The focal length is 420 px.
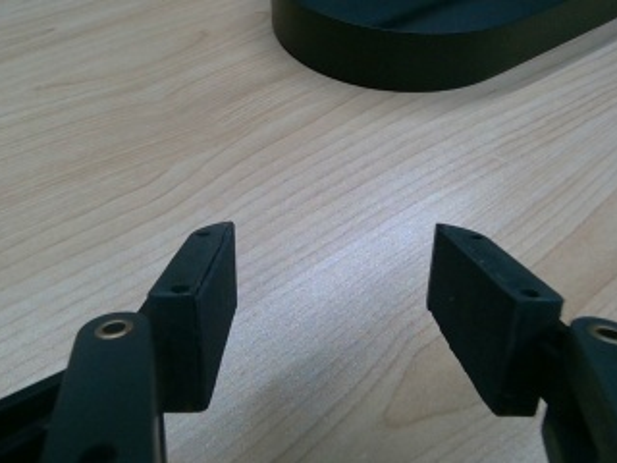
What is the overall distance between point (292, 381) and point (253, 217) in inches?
2.54

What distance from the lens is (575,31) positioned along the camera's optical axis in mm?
235

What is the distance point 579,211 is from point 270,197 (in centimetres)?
12.1

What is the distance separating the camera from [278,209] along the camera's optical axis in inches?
6.50

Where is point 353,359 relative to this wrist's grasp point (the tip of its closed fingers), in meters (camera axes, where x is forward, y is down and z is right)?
(0.016, 0.032, 0.009)

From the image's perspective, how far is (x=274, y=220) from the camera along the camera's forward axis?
162mm

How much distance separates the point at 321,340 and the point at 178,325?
0.229ft

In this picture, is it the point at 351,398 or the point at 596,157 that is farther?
the point at 596,157

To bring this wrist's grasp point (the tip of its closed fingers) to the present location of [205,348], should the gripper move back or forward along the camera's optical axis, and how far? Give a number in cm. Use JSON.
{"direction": "back", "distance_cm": 3.8}

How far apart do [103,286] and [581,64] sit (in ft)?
0.834

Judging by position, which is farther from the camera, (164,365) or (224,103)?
(224,103)

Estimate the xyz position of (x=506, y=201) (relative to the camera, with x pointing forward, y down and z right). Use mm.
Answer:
(168, -12, 78)

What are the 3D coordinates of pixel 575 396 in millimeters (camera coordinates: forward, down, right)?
(62, 24, 39)

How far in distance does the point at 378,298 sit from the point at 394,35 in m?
0.121

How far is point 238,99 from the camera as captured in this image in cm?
20.5

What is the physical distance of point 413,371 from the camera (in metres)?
0.128

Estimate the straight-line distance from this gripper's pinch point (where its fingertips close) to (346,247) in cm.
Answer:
4.2

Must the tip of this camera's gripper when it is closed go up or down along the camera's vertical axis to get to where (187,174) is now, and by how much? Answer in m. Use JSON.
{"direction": "up", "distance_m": 0.032}

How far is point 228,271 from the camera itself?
0.096 meters

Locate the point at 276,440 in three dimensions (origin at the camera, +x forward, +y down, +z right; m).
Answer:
(0.117, 0.059, -0.009)

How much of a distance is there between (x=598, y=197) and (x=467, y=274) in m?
0.122

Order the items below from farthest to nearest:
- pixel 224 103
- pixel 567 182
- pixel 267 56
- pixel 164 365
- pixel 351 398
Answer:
pixel 267 56, pixel 224 103, pixel 567 182, pixel 351 398, pixel 164 365

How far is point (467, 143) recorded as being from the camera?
18.8 centimetres

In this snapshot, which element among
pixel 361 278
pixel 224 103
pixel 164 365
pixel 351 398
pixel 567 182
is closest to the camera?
pixel 164 365

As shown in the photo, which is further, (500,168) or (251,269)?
(500,168)

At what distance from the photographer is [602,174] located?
0.177 meters

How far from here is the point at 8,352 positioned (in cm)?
12.9
